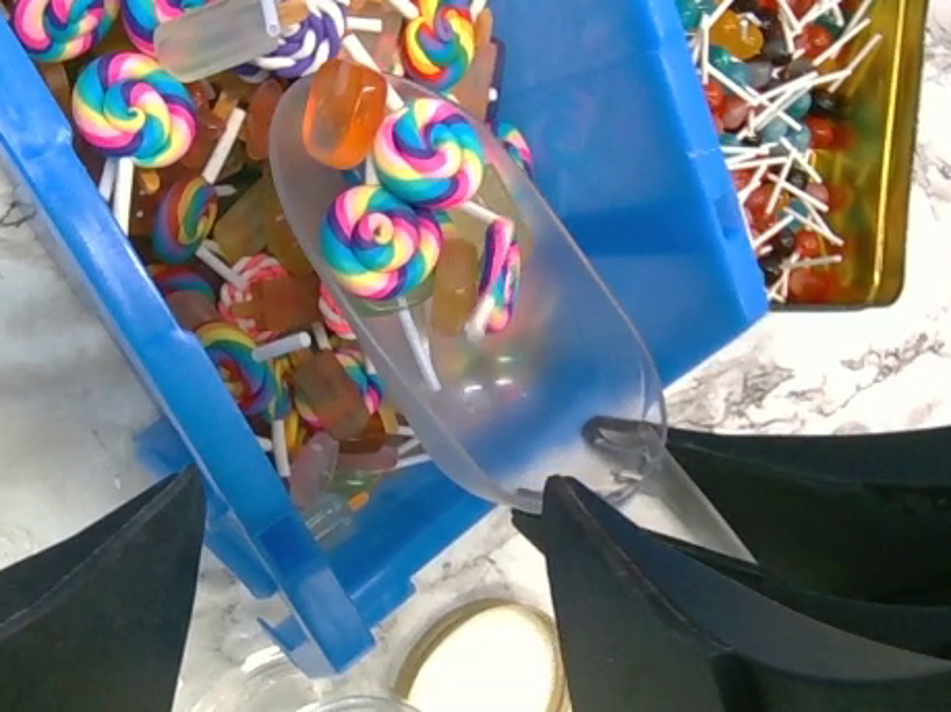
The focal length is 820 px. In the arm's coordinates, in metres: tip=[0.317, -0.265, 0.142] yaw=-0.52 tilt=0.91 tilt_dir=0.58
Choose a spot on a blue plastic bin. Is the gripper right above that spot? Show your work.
Blue plastic bin: pixel (601, 92)
Spot straight below the gripper: (184, 417)
Offset right in the image ~ 0.086 m
Offset up in the image ~ 0.091 m
Image right, in the arm's axes = (cos(yaw), sin(yaw)) = (cos(-0.52), sin(-0.52)) = (0.868, -0.497)
Image up, in the arm's axes = (-sin(yaw), cos(yaw)) = (0.497, 0.868)
Move = offset right * image right + offset up * image up = 0.086 * (0.868, -0.497) + 0.091 * (0.497, 0.868) = (0.120, 0.036) m
Target = tip + move = (0.317, -0.265) + (0.120, 0.036) = (0.437, -0.229) m
Length of the move = sqrt(0.120**2 + 0.036**2) = 0.125 m
Lined up (within 0.02 m)? 0.125 >= 0.02, so no
